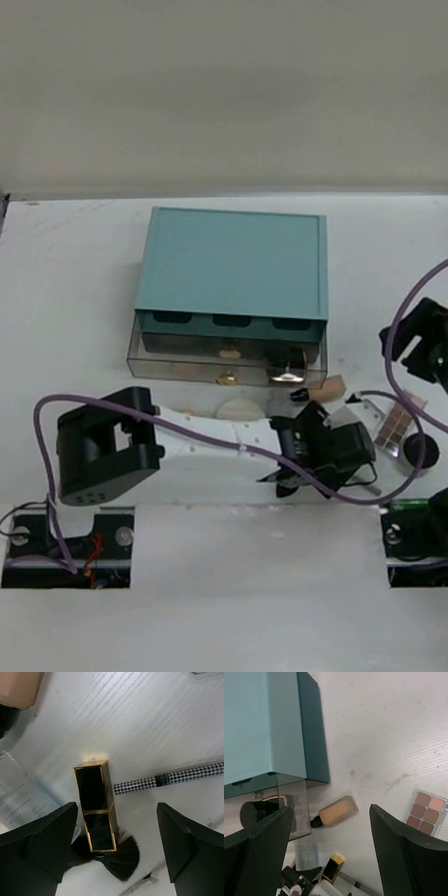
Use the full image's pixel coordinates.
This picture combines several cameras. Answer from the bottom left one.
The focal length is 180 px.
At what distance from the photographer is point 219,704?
0.13 metres

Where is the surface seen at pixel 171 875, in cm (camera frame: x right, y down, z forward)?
(3.7, 5.8, 11.2)

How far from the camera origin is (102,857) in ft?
0.57

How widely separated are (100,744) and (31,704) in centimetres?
6.2

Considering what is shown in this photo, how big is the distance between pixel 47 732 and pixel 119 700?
0.217 ft

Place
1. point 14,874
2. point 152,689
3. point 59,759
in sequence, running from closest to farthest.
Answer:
point 14,874, point 152,689, point 59,759

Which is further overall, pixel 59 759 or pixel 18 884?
pixel 59 759

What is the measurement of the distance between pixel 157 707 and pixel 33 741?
0.11 metres

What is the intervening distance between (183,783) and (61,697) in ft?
0.40

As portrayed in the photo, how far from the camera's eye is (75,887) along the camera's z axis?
7.93 inches

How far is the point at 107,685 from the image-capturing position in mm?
140

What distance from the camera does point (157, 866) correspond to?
0.18 metres

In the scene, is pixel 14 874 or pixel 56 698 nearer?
pixel 14 874

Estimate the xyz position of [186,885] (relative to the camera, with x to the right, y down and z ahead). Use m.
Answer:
(0.036, 0.049, 0.084)

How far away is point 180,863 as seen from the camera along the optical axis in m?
0.09

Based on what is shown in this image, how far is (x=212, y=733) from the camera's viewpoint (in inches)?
5.31

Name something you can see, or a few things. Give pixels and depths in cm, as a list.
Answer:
- black-gold case (95, 808): 14.6 cm
- pencil (200, 772): 14.1 cm

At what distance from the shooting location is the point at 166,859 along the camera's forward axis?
0.401ft
